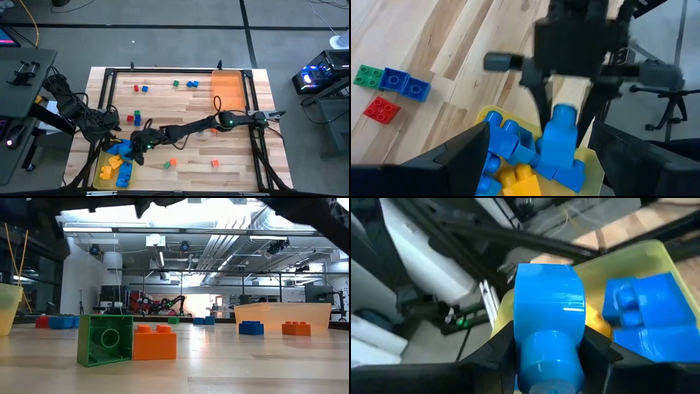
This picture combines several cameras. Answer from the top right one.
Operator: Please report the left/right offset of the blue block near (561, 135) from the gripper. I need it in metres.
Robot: right by 0.025
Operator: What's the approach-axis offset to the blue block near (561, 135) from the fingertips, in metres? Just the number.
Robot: 0.061
